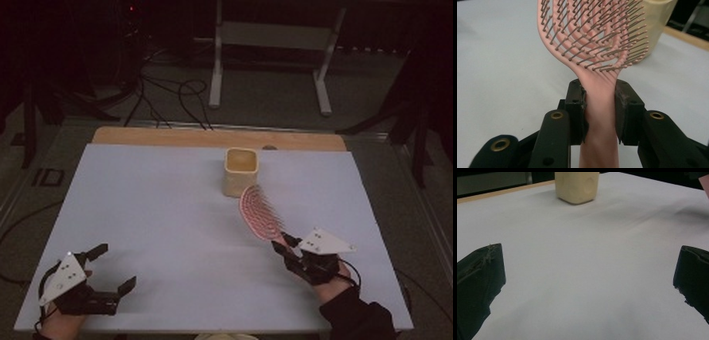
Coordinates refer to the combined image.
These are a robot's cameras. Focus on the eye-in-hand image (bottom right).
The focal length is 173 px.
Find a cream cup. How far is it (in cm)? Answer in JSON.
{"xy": [577, 173], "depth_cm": 35.2}
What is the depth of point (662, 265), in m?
0.232
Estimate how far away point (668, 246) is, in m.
0.271
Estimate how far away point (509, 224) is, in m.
0.312
